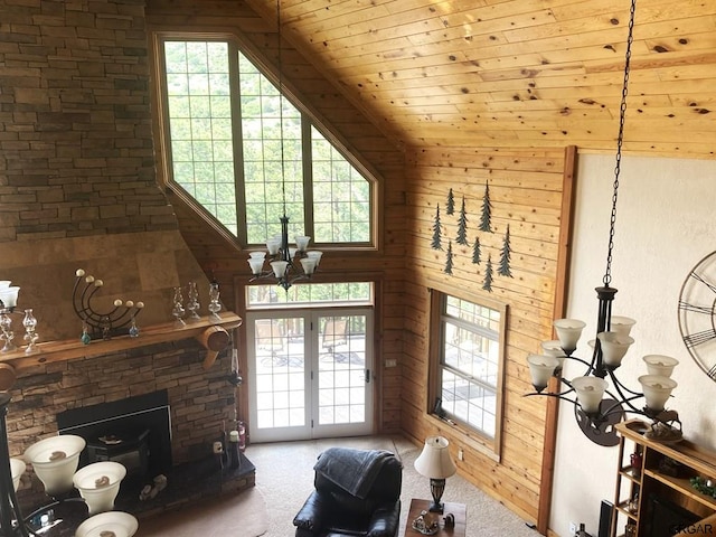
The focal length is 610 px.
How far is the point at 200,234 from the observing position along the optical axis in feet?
22.2

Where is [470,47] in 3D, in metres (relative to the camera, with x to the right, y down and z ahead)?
(0.81, -1.60, 4.44)

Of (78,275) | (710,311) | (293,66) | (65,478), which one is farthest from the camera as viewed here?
(293,66)

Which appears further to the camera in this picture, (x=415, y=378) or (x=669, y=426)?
(x=415, y=378)

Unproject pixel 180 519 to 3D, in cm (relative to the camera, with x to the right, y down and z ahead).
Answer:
(-171, 243, 593)

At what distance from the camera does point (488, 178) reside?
5918 mm

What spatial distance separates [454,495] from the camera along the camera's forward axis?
6.39m

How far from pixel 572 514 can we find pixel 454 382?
76.8 inches

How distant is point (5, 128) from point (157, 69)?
170cm

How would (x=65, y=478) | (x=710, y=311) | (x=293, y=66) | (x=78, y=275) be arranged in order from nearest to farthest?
(x=65, y=478)
(x=710, y=311)
(x=78, y=275)
(x=293, y=66)

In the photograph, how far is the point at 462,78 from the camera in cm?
492

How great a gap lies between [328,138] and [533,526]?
453 cm

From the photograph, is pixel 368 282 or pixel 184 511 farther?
pixel 368 282

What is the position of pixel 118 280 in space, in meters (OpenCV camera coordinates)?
(-2.26, 0.11, 5.78)

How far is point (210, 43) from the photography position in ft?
21.3

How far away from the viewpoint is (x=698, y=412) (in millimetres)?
4219

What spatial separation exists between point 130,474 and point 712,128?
226 inches

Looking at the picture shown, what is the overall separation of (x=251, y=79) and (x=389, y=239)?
236 cm

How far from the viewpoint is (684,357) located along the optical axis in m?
4.30

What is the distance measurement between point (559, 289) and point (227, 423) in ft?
12.5

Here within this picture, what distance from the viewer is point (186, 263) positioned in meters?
6.20

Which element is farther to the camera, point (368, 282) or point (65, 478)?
point (368, 282)

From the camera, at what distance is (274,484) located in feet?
21.6
